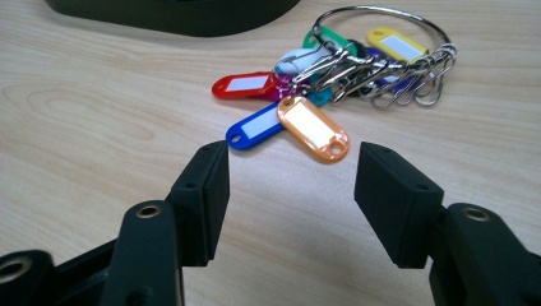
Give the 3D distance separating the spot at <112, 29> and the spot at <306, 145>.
~211 millimetres
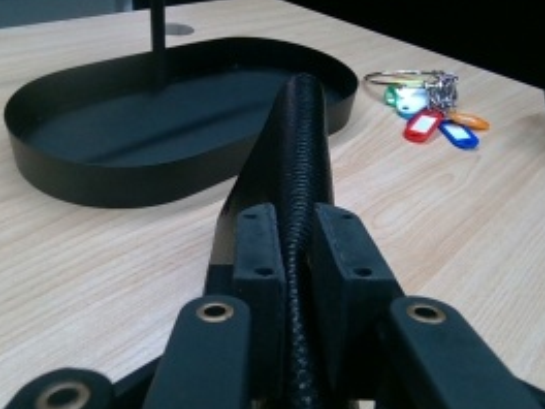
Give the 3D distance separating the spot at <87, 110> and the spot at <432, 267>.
~280 millimetres
